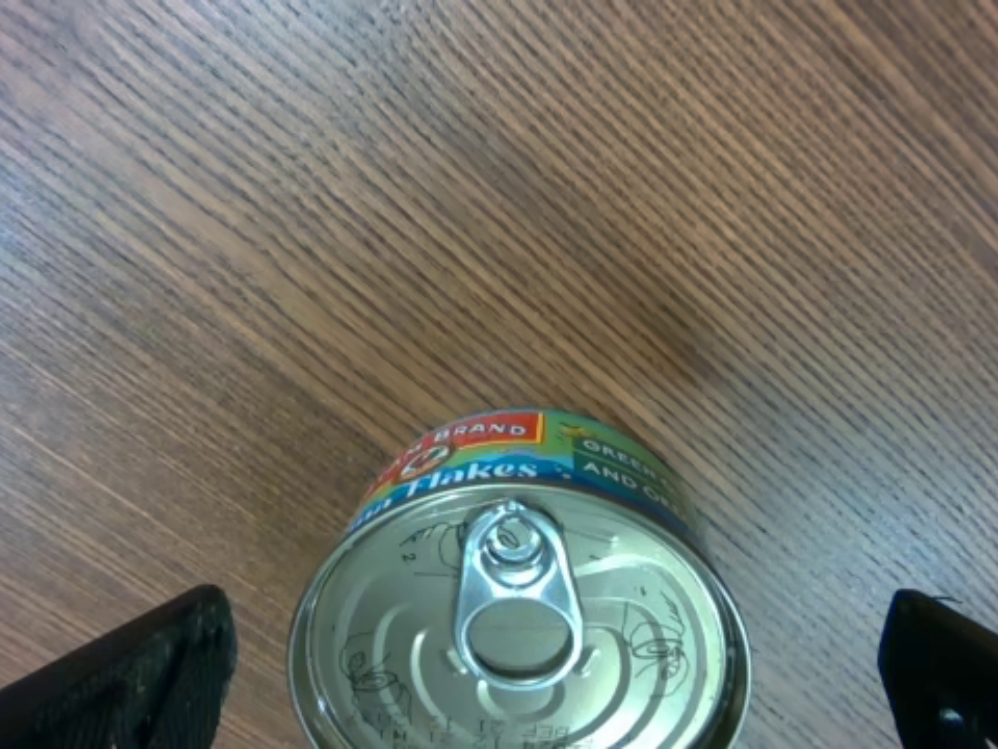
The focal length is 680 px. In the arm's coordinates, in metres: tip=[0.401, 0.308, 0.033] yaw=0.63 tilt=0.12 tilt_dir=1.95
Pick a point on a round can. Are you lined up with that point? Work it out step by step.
Round can: pixel (518, 621)
Spot straight below the gripper: (554, 582)
Offset right in the image ≈ -0.005 m
Offset up in the image ≈ -0.007 m
Image right, in the arm's axes = (cos(yaw), sin(yaw)) = (cos(0.63), sin(0.63)) = (0.808, 0.589)
Image up, in the arm's axes = (-sin(yaw), cos(yaw)) = (-0.589, 0.808)
Move = offset right × image right + offset up × image up = -0.005 × (0.808, 0.589) + (-0.007) × (-0.589, 0.808) = (0.000, -0.009) m
New position = tip + move = (0.401, 0.308) + (0.000, -0.009) = (0.401, 0.299) m
Length of the move = √(0.000² + (-0.009)²) = 0.009 m
Lined up (within 0.02 m)? 0.009 < 0.02, so yes
